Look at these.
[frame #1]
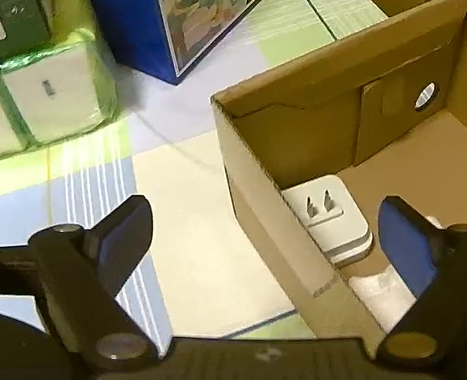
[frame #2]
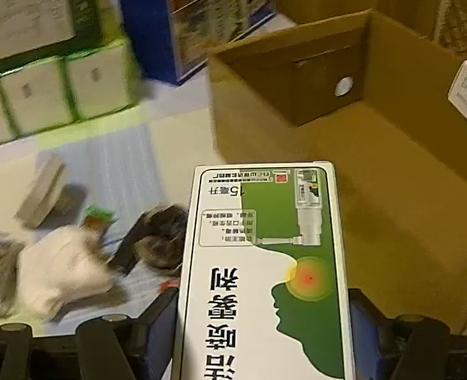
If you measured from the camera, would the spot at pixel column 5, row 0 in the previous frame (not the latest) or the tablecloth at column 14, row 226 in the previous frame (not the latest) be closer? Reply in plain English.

Of the spot at pixel column 5, row 0 in the previous frame (not the latest) and the tablecloth at column 14, row 226 in the previous frame (not the latest), the camera is closer to the spot at pixel column 5, row 0 in the previous frame (not the latest).

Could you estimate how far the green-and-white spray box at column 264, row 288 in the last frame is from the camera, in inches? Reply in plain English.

The green-and-white spray box at column 264, row 288 in the last frame sits 5.6 inches from the camera.

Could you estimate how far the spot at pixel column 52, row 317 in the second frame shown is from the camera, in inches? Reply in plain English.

The distance between the lens and the spot at pixel column 52, row 317 in the second frame shown is 14.5 inches.

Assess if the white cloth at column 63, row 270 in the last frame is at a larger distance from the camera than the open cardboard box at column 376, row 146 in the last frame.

No.

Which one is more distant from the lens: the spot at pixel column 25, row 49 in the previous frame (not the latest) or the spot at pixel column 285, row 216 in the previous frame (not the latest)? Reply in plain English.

Seen from the camera, of the spot at pixel column 25, row 49 in the previous frame (not the latest) and the spot at pixel column 285, row 216 in the previous frame (not the latest) the further one is the spot at pixel column 25, row 49 in the previous frame (not the latest).

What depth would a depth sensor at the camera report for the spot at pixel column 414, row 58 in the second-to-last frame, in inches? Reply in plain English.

The spot at pixel column 414, row 58 in the second-to-last frame is at a depth of 12.4 inches.

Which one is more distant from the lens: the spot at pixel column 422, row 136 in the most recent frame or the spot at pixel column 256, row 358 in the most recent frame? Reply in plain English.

Measured from the camera, the farther of the spot at pixel column 422, row 136 in the most recent frame and the spot at pixel column 256, row 358 in the most recent frame is the spot at pixel column 422, row 136 in the most recent frame.

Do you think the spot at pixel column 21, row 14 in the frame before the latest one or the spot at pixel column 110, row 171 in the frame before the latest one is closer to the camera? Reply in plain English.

In the depth comparison of the spot at pixel column 21, row 14 in the frame before the latest one and the spot at pixel column 110, row 171 in the frame before the latest one, the closer one is the spot at pixel column 21, row 14 in the frame before the latest one.

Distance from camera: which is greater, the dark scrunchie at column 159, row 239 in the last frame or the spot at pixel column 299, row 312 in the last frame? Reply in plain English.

Of the pair the dark scrunchie at column 159, row 239 in the last frame and the spot at pixel column 299, row 312 in the last frame, the one farther out is the dark scrunchie at column 159, row 239 in the last frame.

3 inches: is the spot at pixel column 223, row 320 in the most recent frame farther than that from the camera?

Yes.

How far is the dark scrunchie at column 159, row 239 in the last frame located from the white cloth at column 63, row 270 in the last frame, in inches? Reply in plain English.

The distance separating the dark scrunchie at column 159, row 239 in the last frame and the white cloth at column 63, row 270 in the last frame is roughly 3.5 inches.

